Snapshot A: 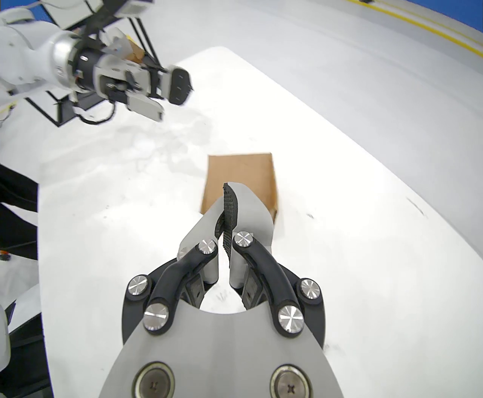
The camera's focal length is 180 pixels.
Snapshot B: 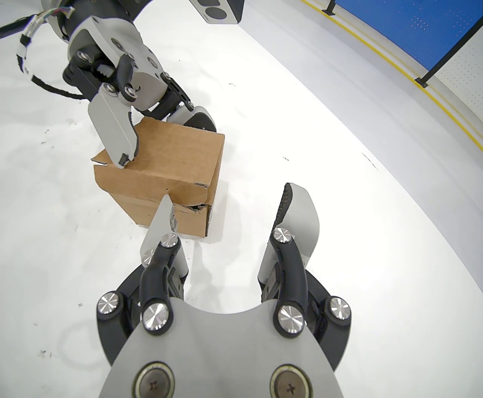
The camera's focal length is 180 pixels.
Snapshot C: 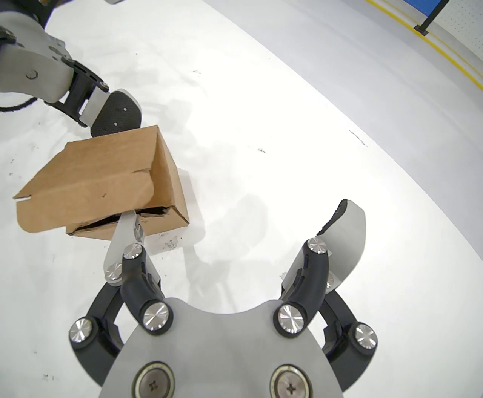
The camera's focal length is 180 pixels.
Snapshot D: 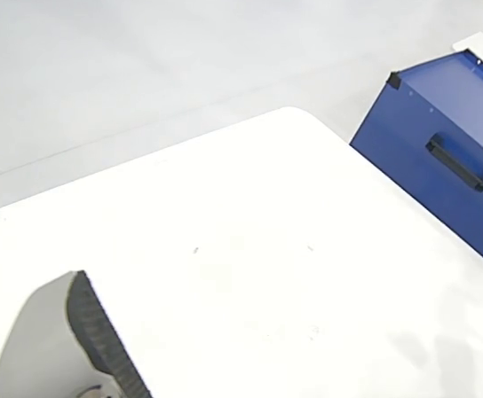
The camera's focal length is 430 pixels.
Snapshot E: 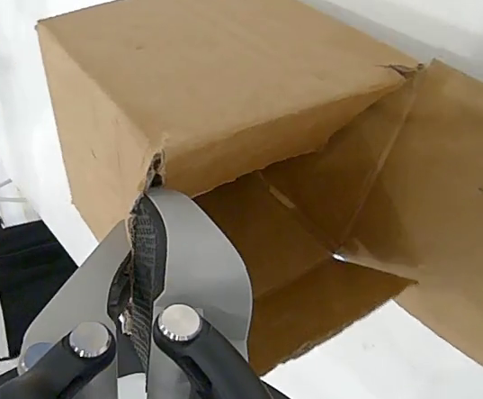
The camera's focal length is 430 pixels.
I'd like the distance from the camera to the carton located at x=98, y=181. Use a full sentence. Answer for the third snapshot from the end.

The carton located at x=98, y=181 is at a depth of 10.5 centimetres.

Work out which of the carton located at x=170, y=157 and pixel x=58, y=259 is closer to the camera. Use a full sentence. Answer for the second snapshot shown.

Of the carton located at x=170, y=157 and pixel x=58, y=259, nearest the camera position is the carton located at x=170, y=157.

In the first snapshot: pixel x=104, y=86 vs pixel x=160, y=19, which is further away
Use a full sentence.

Measured from the camera, the farther of pixel x=104, y=86 and pixel x=160, y=19 is pixel x=160, y=19.

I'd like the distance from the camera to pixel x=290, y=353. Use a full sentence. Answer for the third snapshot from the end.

The camera is separated from pixel x=290, y=353 by 5.2 centimetres.

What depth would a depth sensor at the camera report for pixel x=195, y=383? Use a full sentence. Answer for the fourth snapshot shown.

Looking through the camera, pixel x=195, y=383 is about 39.0 centimetres away.

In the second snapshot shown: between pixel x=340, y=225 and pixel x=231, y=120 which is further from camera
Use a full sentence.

Of the pair pixel x=340, y=225 and pixel x=231, y=120, the one farther out is pixel x=231, y=120.

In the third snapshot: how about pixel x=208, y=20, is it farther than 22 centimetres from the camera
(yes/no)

yes

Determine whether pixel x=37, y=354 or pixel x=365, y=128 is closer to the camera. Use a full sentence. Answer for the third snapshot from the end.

Comparing pixel x=37, y=354 with pixel x=365, y=128, the nearer to the camera is pixel x=37, y=354.

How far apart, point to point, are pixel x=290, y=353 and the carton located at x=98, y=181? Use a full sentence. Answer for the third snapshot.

The straight-line distance between pixel x=290, y=353 and the carton located at x=98, y=181 is 12.0 centimetres.

